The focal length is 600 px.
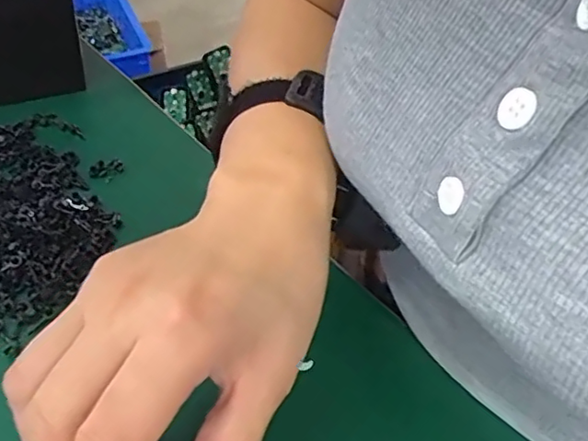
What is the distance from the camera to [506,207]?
183mm

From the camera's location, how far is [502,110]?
0.18m

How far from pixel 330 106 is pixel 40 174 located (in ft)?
0.71

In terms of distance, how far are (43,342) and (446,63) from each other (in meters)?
0.15

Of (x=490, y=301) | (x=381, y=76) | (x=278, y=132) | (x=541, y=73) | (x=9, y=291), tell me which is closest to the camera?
(x=541, y=73)

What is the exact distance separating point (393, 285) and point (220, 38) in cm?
242.5

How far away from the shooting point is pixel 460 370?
0.929ft

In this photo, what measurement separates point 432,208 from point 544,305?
0.04m

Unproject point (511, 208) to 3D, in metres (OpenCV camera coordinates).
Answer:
(0.060, -0.004, 0.183)

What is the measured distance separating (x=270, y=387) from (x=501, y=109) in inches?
4.34

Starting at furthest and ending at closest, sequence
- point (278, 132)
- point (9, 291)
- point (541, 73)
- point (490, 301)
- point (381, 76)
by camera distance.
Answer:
point (9, 291)
point (278, 132)
point (381, 76)
point (490, 301)
point (541, 73)

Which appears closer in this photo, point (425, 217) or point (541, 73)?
point (541, 73)

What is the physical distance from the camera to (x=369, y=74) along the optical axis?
22.1 cm

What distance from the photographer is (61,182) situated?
0.37 m

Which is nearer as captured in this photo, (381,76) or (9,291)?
(381,76)

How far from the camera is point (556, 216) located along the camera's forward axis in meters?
0.17

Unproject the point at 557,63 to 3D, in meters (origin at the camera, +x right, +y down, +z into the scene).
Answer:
(0.066, -0.040, 0.167)

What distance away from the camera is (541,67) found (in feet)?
0.56

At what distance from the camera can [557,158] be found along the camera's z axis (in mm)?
175

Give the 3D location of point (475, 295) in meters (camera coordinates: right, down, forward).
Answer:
(0.054, 0.022, 0.195)

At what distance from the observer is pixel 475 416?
0.28 metres

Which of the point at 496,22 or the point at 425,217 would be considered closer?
the point at 496,22
